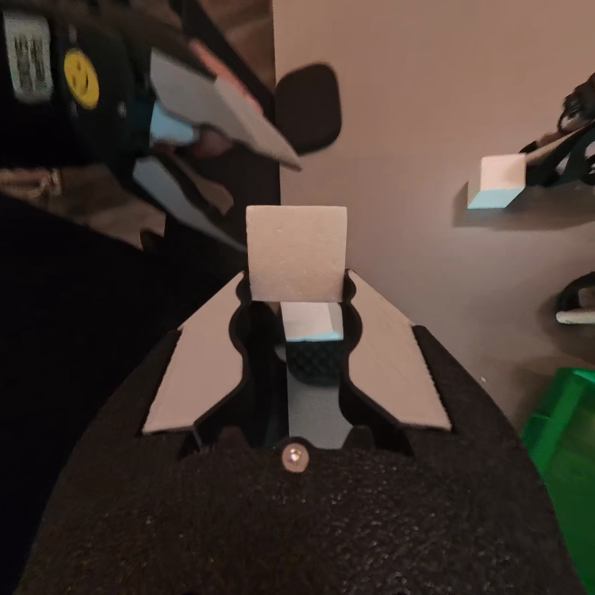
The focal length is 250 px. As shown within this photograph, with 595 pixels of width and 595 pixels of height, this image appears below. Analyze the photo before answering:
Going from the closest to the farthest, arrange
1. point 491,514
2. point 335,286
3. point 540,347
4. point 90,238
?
point 491,514 → point 335,286 → point 90,238 → point 540,347

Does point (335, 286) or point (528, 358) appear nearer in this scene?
point (335, 286)

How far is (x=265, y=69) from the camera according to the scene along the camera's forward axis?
5.382 ft

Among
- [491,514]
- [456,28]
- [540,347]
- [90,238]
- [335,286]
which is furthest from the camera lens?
[456,28]

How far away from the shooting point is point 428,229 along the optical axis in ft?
1.29

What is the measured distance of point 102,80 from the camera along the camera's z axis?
0.15 m

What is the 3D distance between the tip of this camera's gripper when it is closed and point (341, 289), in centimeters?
3.4

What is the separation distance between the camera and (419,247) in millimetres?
393

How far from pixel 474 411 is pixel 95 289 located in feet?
0.86

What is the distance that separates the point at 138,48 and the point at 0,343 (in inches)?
7.59

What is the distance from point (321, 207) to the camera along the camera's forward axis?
0.393 ft

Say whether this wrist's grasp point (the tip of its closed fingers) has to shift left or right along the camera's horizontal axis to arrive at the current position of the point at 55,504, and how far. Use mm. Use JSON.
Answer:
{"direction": "left", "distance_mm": 46}

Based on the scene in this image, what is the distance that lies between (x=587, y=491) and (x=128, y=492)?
18.96 inches

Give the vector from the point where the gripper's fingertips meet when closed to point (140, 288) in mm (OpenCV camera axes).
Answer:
(-155, 5, 93)

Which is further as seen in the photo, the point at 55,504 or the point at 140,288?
the point at 140,288

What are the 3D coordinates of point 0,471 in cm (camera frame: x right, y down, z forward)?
(-17.0, 9.9, 14.3)

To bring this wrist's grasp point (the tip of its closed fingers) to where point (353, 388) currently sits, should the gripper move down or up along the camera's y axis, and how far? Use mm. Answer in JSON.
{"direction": "down", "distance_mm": 40}

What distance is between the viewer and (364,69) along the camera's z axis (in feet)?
1.56

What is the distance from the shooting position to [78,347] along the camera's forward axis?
0.19m

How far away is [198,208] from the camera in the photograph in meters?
0.18

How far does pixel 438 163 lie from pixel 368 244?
0.17m

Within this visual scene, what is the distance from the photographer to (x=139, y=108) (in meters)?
0.16

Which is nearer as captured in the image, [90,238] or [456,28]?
[90,238]

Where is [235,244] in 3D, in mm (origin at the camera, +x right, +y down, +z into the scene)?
(-47, -40, 189)

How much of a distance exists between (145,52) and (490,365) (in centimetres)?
46.2

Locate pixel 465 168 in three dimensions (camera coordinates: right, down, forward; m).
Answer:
(0.265, -0.203, 0.393)

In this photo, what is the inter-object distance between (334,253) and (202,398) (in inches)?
3.46
